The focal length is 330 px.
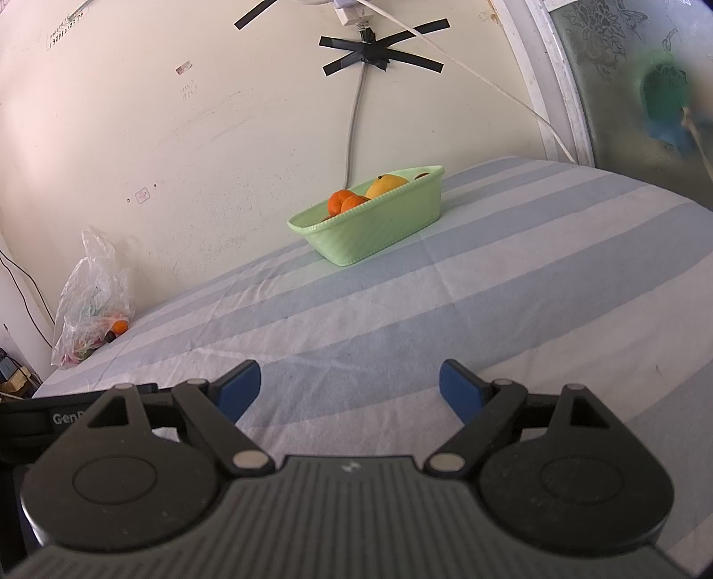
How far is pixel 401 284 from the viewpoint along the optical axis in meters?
0.255

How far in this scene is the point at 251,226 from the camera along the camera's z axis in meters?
0.581

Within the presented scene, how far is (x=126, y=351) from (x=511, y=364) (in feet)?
1.668

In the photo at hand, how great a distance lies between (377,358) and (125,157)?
0.628m

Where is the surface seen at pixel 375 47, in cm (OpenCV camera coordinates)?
(4.5, -38.4, 43.5)

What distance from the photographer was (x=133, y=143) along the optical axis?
0.501m

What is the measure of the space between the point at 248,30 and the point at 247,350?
0.518 metres

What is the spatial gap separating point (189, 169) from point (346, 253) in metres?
0.393

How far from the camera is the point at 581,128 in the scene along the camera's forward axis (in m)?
0.410

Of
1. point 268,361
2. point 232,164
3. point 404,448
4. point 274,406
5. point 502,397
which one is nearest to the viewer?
point 502,397

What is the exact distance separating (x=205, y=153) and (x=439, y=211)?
1.380ft

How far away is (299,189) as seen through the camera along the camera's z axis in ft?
1.814

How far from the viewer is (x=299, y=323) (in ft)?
0.892

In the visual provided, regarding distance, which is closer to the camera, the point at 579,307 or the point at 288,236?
the point at 579,307

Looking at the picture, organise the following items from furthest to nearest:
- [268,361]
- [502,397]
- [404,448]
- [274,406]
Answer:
[268,361], [274,406], [404,448], [502,397]

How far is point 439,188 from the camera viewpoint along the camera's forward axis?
0.332m

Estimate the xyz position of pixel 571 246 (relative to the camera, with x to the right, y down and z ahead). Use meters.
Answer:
(0.159, -0.028, 0.198)

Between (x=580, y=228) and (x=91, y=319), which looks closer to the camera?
(x=580, y=228)

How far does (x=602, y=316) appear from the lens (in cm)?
13.6

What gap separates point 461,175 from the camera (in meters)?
0.491

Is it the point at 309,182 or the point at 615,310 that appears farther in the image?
the point at 309,182

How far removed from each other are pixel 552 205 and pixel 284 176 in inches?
16.68

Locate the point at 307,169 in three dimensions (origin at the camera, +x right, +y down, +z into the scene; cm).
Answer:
(-6.9, -19.6, 53.7)
